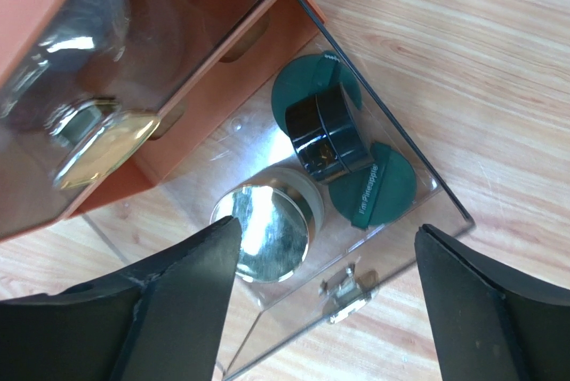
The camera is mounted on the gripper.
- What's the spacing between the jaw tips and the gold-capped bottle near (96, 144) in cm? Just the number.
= 9.0
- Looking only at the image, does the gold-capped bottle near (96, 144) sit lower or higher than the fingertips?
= higher
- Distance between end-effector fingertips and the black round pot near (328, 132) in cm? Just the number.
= 4.5
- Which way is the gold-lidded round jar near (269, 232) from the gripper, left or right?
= left
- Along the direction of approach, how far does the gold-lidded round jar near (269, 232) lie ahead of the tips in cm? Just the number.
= 1.1
